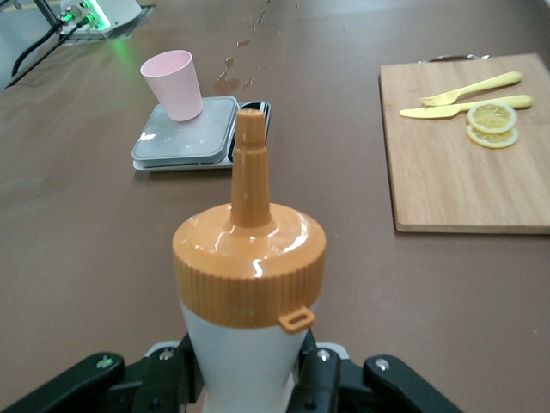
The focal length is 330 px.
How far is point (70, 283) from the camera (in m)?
0.417
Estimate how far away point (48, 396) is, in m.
0.095
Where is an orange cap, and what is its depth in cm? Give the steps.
Position in the image: (249, 255)
Edges: (240, 327), (262, 114)
Apparent size = √((262 − 240)² + (327 − 114)²) = 214 px
Actual size ≈ 6.0 cm
Depth = focal length × actual size ÷ apparent size = 330 × 6.0 ÷ 214 = 9.3 cm
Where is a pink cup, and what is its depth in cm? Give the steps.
Position in the image: (184, 92)
Edges: (163, 52), (179, 121)
Apparent size = √((179 − 163)² + (121 − 52)²) = 71 px
Actual size ≈ 10.3 cm
Depth = focal length × actual size ÷ apparent size = 330 × 10.3 ÷ 71 = 47.9 cm
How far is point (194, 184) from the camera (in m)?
0.489
